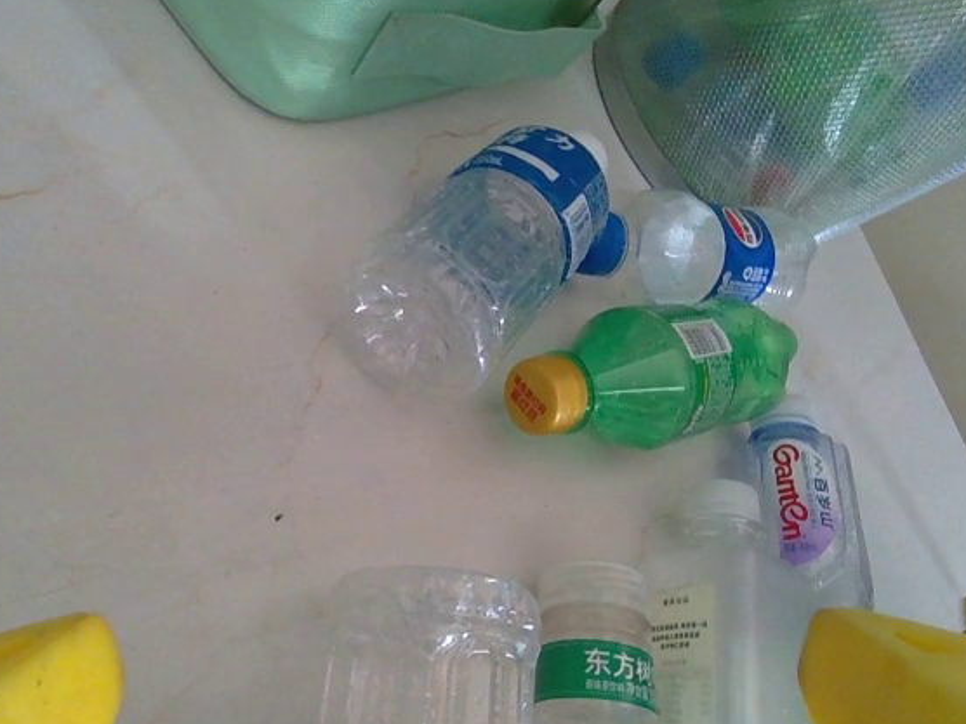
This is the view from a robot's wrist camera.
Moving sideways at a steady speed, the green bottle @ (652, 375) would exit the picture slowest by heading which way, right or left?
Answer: left
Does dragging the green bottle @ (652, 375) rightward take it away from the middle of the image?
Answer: yes
